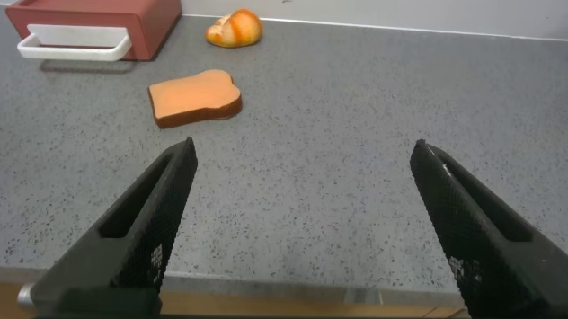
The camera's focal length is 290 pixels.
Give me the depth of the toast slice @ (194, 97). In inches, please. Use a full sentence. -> By my estimate, the toast slice @ (194, 97) is 15.5 inches from the camera.
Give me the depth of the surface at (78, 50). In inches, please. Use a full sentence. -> By my estimate, the surface at (78, 50) is 16.6 inches from the camera.
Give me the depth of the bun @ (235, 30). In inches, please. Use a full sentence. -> By my estimate, the bun @ (235, 30) is 20.5 inches from the camera.
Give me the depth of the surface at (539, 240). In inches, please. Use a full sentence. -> By my estimate, the surface at (539, 240) is 2.9 inches from the camera.
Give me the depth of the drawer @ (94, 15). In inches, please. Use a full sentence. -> By my estimate, the drawer @ (94, 15) is 17.1 inches from the camera.
